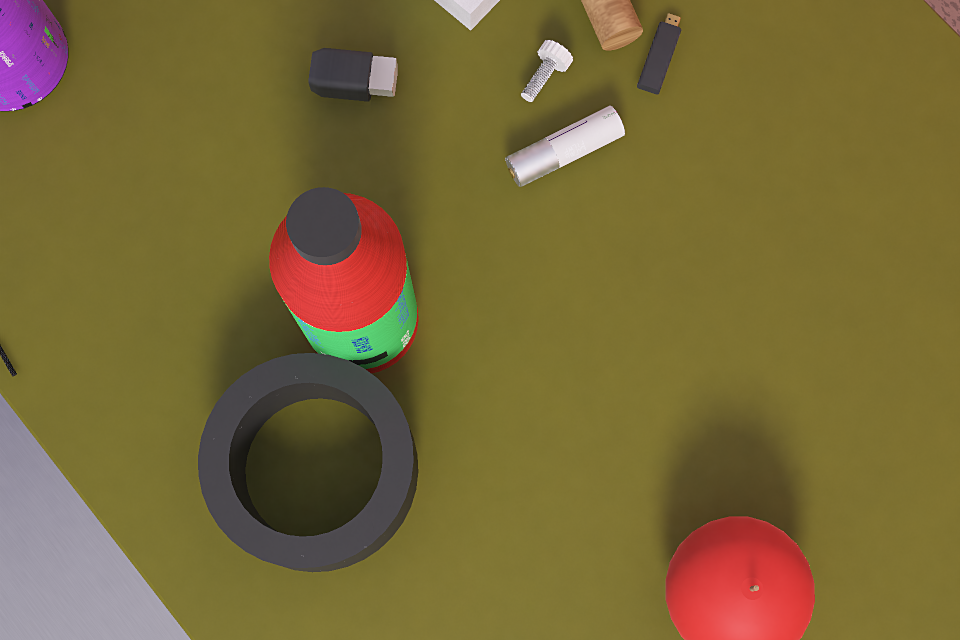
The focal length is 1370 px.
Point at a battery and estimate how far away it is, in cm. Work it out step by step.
Location: (565, 146)
Opposite edges: (510, 173), (620, 119)
Span in the image = √((620 − 510)² + (173 − 119)²) = 123 px
Real span ≈ 6.8 cm
Distance from the camera = focal length × real span / span in the image = 1370 × 6.8 / 123 = 75.7 cm
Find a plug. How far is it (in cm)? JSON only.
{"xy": [660, 55], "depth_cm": 76.5}
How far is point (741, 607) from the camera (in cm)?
64.0
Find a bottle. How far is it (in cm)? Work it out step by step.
Location: (345, 278)
Opposite edges: (292, 313), (402, 244)
Span in the image = √((402 − 292)² + (313 − 244)²) = 130 px
Real span ≈ 5.8 cm
Distance from the camera = focal length × real span / span in the image = 1370 × 5.8 / 130 = 61.1 cm
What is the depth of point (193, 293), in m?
0.743
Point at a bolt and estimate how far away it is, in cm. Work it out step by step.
Location: (550, 62)
Opposite edges: (526, 99), (561, 46)
Span in the image = √((561 − 526)² + (99 − 46)²) = 64 px
Real span ≈ 3.5 cm
Distance from the camera = focal length × real span / span in the image = 1370 × 3.5 / 64 = 74.9 cm
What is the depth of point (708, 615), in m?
0.645
